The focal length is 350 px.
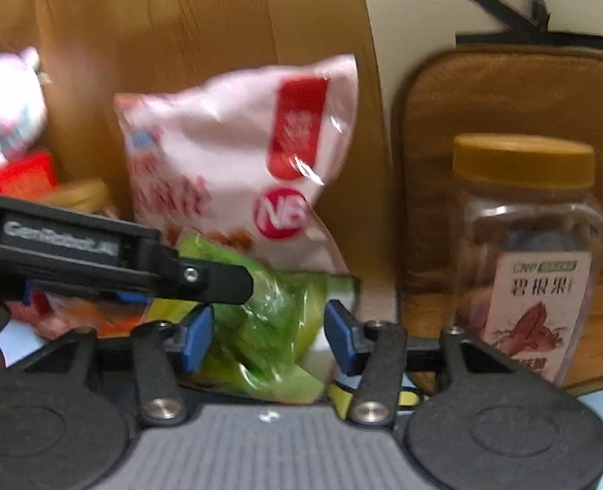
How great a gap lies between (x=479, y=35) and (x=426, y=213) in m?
0.171

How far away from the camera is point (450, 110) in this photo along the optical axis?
26.0cm

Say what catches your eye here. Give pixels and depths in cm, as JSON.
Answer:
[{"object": "brown cushion", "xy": [512, 110], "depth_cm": 24.1}, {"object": "plush toy", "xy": [2, 106], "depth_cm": 26.8}, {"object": "pecan jar", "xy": [531, 252], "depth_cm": 14.7}]

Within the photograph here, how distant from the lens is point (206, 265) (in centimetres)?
13.8

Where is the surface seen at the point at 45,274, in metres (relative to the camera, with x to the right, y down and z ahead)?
(-0.076, 0.010, 0.086)

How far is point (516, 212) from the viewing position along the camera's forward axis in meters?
0.147

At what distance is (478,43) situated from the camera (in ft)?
0.785

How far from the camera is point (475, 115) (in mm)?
253

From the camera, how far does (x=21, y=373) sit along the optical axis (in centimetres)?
5.4

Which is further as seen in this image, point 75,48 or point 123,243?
point 75,48

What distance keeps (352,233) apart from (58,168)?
38.5cm

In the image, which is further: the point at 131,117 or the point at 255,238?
the point at 131,117

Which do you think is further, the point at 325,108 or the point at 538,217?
the point at 325,108

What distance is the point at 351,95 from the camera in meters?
0.270

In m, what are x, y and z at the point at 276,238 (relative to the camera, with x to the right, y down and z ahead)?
(-0.019, -0.005, 0.269)

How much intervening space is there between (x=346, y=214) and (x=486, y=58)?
0.628 ft

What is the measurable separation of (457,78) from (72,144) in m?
0.445

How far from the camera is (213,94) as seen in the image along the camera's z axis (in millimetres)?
285
